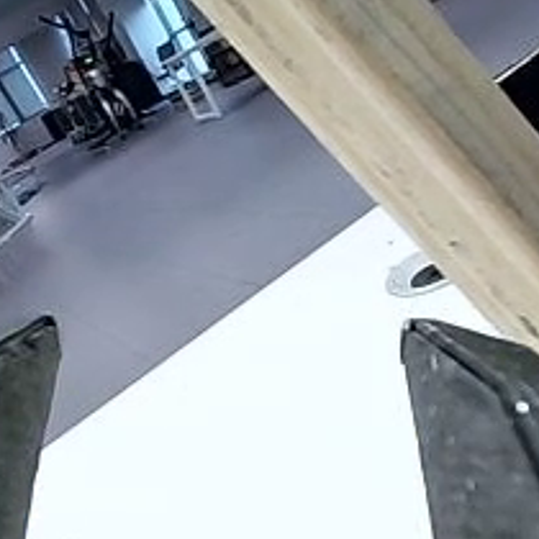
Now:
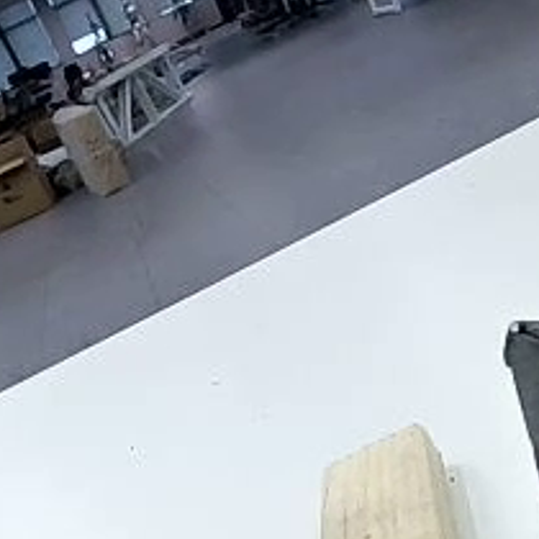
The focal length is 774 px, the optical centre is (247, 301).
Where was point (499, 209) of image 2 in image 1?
[320, 326]
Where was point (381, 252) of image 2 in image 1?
[221, 382]
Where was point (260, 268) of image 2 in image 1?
[108, 411]
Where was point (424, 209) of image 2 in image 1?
[256, 332]
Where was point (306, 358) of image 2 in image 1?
[160, 505]
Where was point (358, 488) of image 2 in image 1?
out of view
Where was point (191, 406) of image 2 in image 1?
out of view
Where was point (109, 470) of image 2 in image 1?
out of view
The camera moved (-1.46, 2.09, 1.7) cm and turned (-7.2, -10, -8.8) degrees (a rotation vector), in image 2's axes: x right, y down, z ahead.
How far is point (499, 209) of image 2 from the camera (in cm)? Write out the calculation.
In image 1: (320, 326)
Lens distortion: small
Corrected for the turn = (320, 326) rotated by (7.2, 10, 8.8) degrees = (463, 250)
Disparity in y = 250 - 209 = 41 px
Pixels from centre = 250 - 301 = -51 px
Depth = (focal length * move down - pixels from centre * move ahead) / disparity = (774 * 2.09 - (-51) * 1.7) / 41 = (1617.66 - (-86.7)) / 41 = 1704.36 / 41 = 41.6 cm
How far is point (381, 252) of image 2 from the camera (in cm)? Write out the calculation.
In image 1: (221, 382)
Lens distortion: small
Corrected for the turn = (221, 382) rotated by (7.2, 10, 8.8) degrees = (352, 290)
Disparity in y = 290 - 252 = 38 px
Pixels from centre = 290 - 301 = -11 px
Depth = (focal length * move down - pixels from centre * move ahead) / disparity = (774 * 2.09 - (-11) * 1.7) / 38 = (1617.66 - (-18.7)) / 38 = 1636.36 / 38 = 43.1 cm
